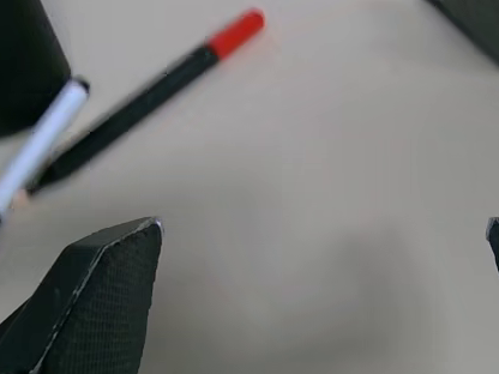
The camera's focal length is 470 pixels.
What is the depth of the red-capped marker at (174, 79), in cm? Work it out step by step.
Real size: about 13.1 cm
Endpoints: (27, 191), (262, 14)
Apparent size = sqrt((262 - 27)^2 + (191 - 14)^2) = 294 px
Distance from the camera = focal length * real size / apparent size = 470 * 13.1 / 294 = 20.9 cm
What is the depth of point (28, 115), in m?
0.197
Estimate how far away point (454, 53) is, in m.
0.213
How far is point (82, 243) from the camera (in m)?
0.077
